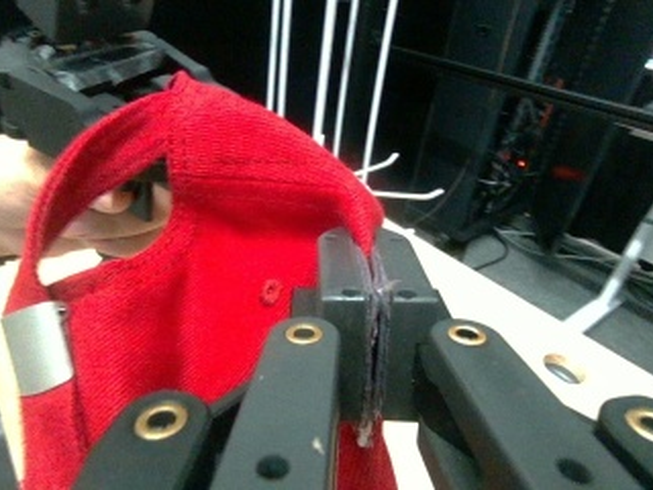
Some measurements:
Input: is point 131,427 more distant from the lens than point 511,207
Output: no
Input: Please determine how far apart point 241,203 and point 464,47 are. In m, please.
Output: Best guess: 1.70 m.
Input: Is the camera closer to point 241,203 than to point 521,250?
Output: yes
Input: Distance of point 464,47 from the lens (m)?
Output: 1.59 m, roughly.
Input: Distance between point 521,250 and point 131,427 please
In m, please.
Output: About 2.20 m apart.
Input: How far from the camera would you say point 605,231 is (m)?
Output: 2.09 m or so.
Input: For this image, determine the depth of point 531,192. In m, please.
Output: Its depth is about 2.16 m.
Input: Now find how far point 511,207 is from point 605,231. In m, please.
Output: Around 0.43 m.
